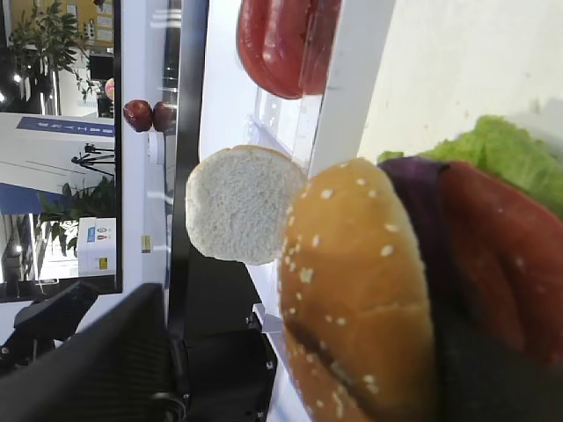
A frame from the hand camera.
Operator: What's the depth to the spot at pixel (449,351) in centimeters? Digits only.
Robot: 8.9
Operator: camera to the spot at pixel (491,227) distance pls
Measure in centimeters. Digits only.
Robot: 11.7
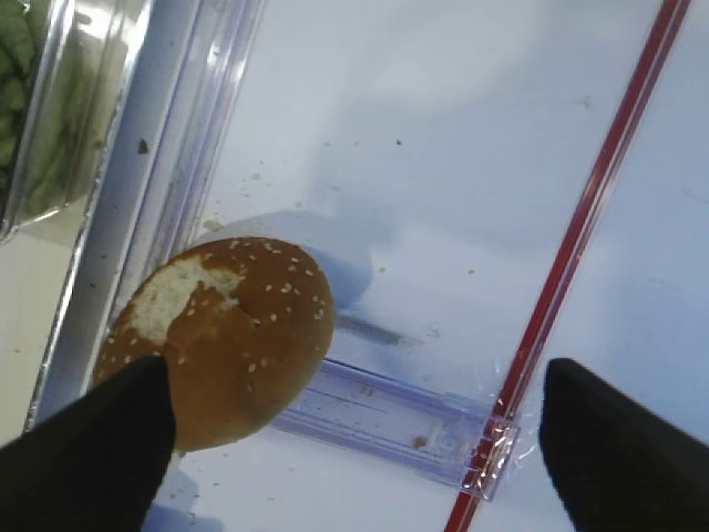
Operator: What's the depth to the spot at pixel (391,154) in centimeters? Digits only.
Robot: 23.1
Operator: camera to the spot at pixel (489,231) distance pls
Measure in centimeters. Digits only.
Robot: 23.8
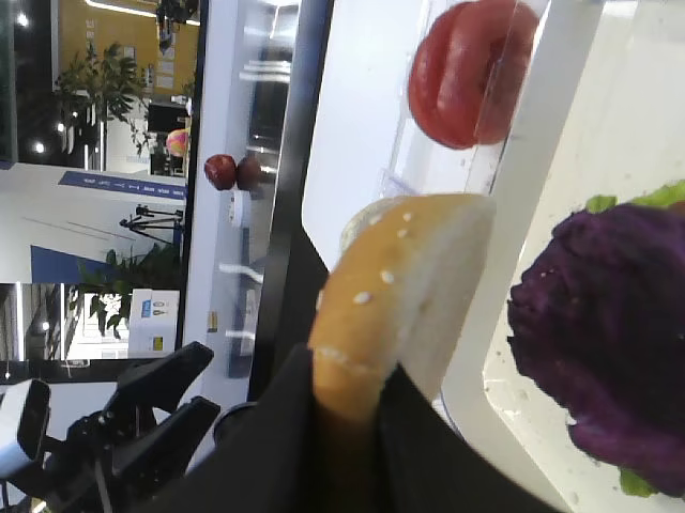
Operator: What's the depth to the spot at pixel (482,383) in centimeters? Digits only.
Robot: 31.2
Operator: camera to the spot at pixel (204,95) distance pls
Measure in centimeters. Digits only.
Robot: 144.8
